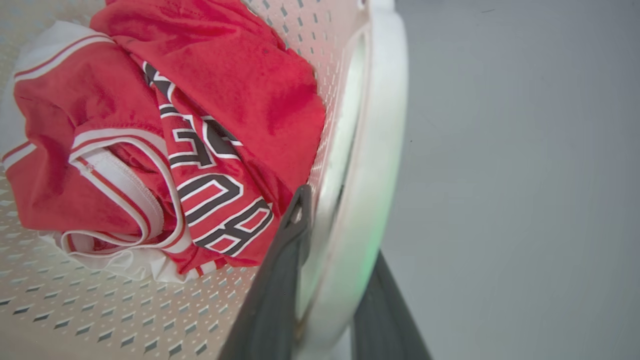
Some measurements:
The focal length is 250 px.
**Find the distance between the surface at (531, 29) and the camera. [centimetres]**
40.9

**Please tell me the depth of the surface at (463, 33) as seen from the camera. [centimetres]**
40.8

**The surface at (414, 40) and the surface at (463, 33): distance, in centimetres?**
9.1

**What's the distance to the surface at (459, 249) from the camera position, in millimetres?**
286

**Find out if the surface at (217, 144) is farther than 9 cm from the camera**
Yes

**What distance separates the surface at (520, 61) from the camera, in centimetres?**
40.8

